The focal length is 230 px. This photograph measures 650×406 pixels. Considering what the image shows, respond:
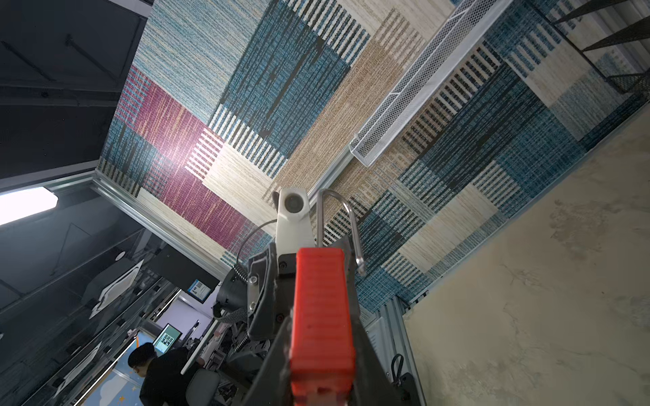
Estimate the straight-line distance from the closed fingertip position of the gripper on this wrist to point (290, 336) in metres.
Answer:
0.02

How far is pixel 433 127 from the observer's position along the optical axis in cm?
55.0

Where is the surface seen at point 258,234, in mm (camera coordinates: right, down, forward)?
(-187, 97, 685)

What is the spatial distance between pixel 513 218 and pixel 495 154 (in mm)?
149

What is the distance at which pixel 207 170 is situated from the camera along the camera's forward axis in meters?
0.64

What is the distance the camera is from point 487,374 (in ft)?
1.29

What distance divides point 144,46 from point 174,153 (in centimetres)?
23.9

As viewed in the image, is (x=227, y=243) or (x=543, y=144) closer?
(x=543, y=144)

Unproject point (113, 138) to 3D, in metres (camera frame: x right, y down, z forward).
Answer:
(-0.576, -0.159, 0.633)

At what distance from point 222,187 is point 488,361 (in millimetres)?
691

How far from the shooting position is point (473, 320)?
469 mm

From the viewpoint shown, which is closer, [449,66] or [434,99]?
[449,66]

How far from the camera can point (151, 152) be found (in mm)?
634

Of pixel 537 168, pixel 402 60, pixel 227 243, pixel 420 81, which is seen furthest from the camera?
pixel 227 243

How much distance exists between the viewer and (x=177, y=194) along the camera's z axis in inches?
26.31

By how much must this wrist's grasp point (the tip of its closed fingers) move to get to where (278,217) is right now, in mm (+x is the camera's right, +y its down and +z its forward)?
(-48, -32, 169)

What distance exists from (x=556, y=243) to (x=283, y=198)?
0.51m

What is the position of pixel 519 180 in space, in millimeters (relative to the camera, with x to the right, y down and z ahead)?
(491, -46, 566)

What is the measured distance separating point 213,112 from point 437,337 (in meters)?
0.73

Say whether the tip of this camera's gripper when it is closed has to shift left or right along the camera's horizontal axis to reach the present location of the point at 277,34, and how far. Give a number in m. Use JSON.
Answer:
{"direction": "left", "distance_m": 0.098}

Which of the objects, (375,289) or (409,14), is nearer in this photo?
(409,14)

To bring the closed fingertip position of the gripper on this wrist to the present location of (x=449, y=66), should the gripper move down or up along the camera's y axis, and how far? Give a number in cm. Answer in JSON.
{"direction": "up", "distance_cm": 28.6}

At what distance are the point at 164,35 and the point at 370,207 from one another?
0.64m

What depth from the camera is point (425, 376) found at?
19.01 inches

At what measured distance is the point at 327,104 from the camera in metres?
0.55

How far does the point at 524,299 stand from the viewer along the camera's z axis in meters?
0.41

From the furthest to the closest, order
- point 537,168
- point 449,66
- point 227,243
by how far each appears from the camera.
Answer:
point 227,243
point 537,168
point 449,66
